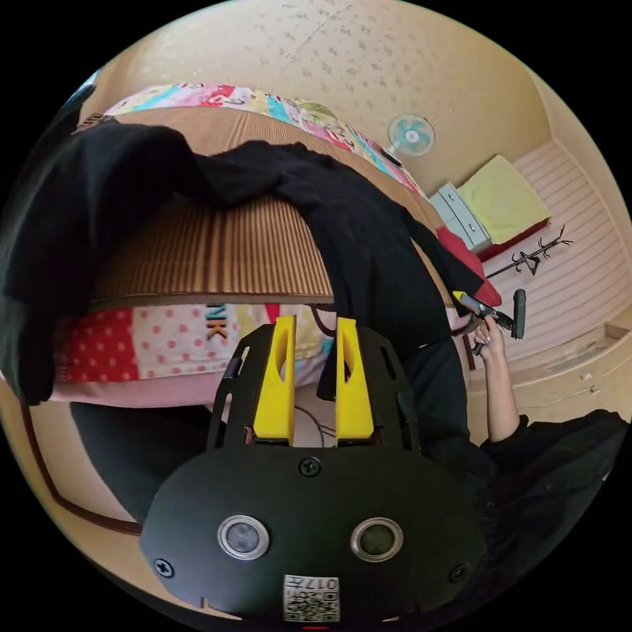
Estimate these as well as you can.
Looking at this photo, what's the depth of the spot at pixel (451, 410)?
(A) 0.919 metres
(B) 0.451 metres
(B) 0.451 metres
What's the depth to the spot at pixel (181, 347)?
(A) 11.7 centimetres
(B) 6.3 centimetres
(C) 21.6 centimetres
(C) 21.6 centimetres
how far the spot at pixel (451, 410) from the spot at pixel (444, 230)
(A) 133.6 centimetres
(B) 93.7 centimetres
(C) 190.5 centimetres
(B) 93.7 centimetres
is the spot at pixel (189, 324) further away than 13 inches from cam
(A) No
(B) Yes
(A) No
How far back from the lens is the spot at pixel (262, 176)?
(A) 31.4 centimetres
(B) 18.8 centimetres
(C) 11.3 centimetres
(A) 31.4 centimetres
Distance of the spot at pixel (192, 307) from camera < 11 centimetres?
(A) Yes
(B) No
(B) No
